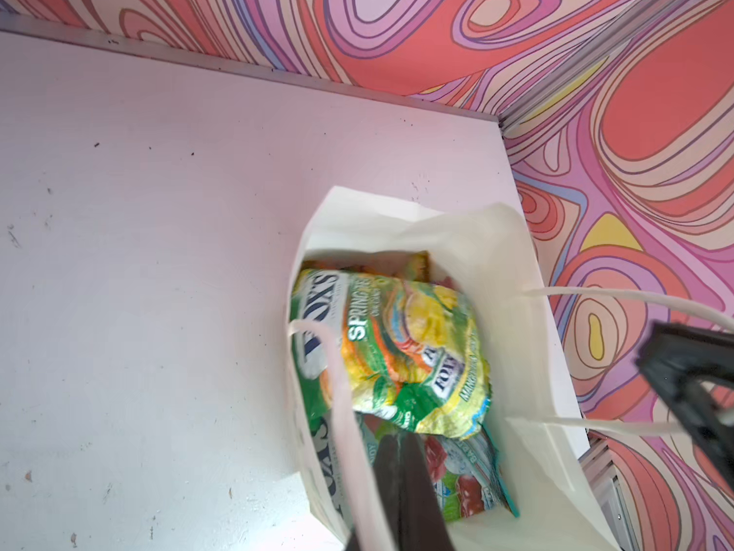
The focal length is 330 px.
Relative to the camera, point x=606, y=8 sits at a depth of 53.9 cm.
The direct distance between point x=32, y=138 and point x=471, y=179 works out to 63.9 cm.
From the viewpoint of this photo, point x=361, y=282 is 21.4 cm away.
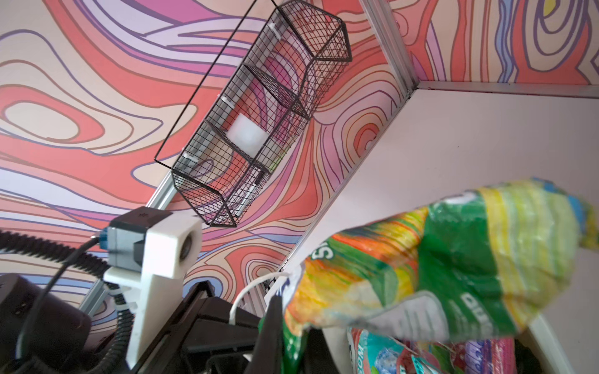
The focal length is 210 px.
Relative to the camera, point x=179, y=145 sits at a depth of 43.8 cm.
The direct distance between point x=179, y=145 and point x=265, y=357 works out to 45.5 cm.
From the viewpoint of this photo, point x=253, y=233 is 61.2 cm away.
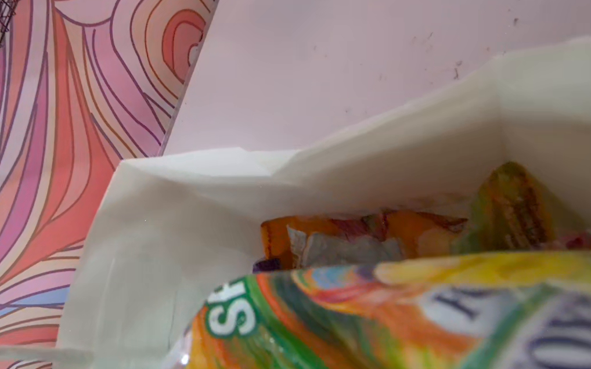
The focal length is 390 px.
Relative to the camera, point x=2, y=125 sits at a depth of 37.0 cm.
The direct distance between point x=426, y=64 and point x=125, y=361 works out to 34.3 cm.
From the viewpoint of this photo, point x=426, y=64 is 39.0 cm away.
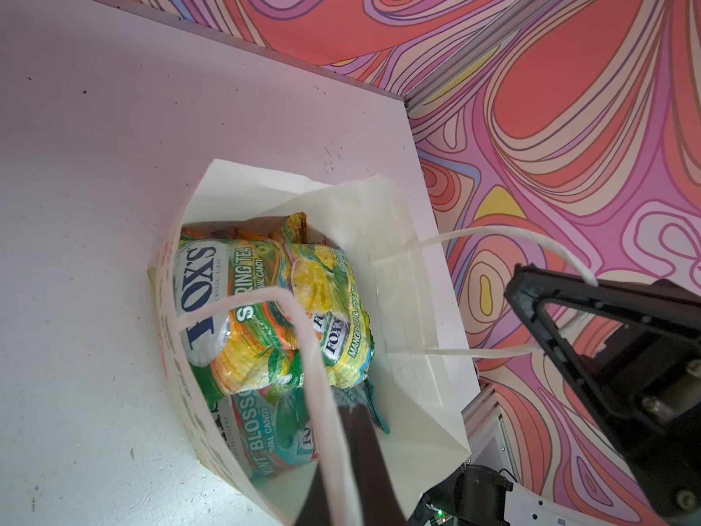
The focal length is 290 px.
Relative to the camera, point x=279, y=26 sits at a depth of 50.0 cm.
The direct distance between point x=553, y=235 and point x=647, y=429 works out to 58.7 cm.
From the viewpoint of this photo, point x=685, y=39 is 46.3 cm away.
